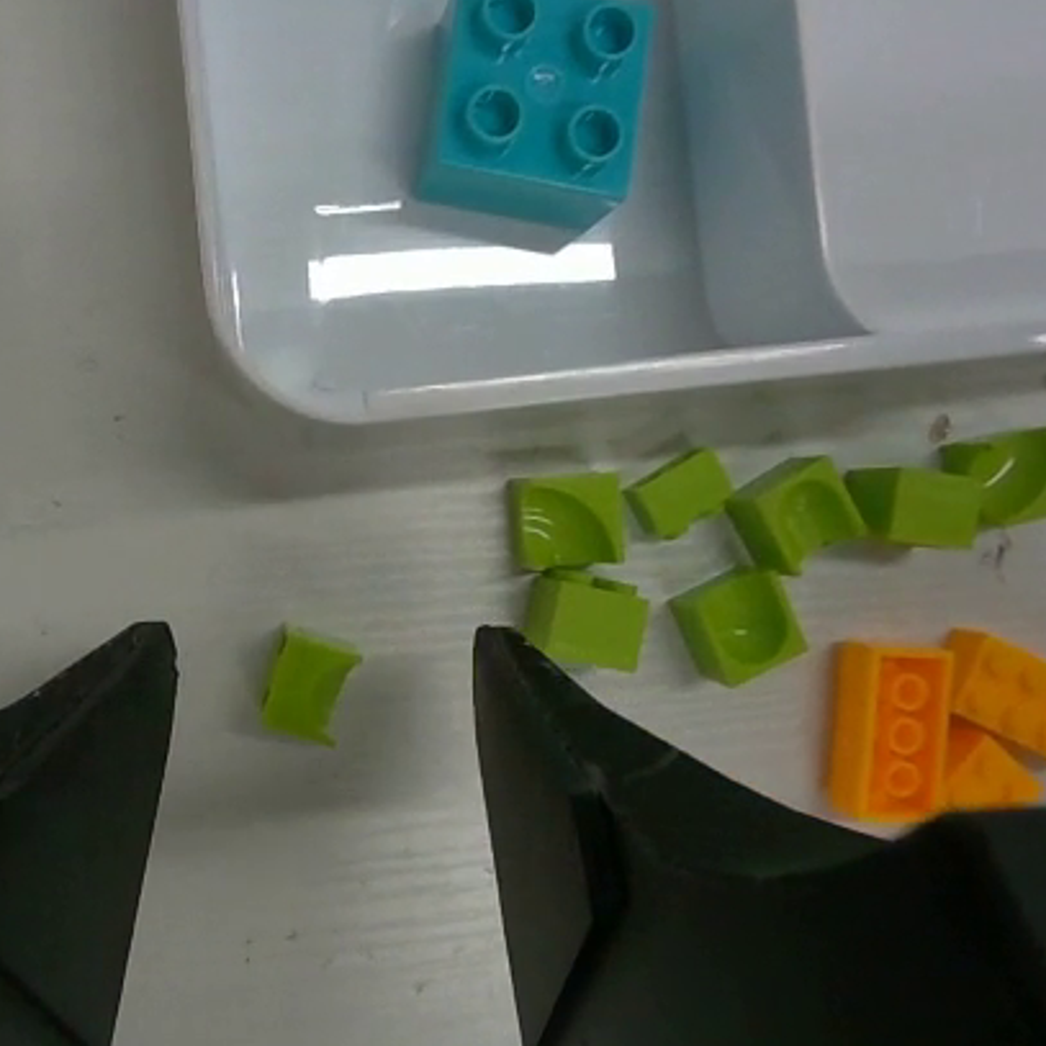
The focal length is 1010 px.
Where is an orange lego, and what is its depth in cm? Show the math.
Pixel: (1013, 692)
Endpoints: (1007, 739), (1043, 662)
Size in pixels = sqrt((1043 - 1007)^2 + (739 - 662)^2) = 85 px
Physical size: about 1.6 cm
Depth = focal length * physical size / size in pixels = 1010 * 1.6 / 85 = 19.0 cm
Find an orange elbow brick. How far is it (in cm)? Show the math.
Pixel: (983, 774)
Endpoints: (947, 764), (1021, 764)
Size in pixels = 1021 - 947 = 74 px
Physical size: about 1.4 cm
Depth = focal length * physical size / size in pixels = 1010 * 1.4 / 74 = 19.1 cm
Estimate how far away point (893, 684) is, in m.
0.179
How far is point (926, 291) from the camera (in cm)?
18.4
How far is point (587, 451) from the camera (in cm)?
18.1
